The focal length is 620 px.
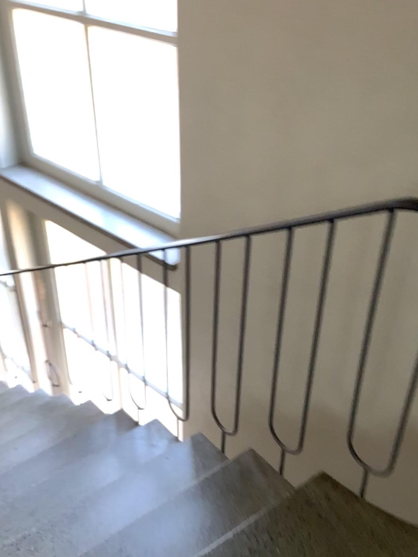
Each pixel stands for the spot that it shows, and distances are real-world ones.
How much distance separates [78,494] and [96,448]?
0.41m

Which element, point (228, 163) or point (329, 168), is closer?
point (329, 168)

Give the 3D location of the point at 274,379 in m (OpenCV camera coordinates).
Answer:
(0.28, 0.42, 2.58)

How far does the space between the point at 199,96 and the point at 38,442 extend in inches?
69.0

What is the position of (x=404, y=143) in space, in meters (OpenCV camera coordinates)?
(0.56, -0.38, 1.76)

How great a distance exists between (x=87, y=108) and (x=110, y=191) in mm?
435

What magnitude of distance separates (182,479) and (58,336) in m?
1.69

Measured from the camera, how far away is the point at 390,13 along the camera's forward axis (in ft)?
5.40

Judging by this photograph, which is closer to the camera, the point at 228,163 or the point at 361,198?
the point at 361,198

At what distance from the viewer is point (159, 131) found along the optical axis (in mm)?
2819

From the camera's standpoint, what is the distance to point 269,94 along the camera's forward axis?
6.64 ft

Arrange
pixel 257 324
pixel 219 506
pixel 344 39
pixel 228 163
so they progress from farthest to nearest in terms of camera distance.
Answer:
pixel 257 324, pixel 228 163, pixel 219 506, pixel 344 39

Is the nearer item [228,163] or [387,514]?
[387,514]

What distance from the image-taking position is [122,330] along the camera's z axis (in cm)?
292

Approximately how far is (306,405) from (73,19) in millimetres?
2112

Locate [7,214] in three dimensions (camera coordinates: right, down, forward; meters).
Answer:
(-1.31, -0.41, 4.00)

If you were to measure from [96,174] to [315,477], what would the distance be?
6.75 feet

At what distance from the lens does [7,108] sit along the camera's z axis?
3546 millimetres

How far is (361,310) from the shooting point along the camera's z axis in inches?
82.6

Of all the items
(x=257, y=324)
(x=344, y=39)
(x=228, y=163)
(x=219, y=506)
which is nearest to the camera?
(x=344, y=39)

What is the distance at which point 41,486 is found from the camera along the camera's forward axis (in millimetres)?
2412

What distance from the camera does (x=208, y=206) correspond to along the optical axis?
2445 mm

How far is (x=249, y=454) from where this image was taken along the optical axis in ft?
7.39
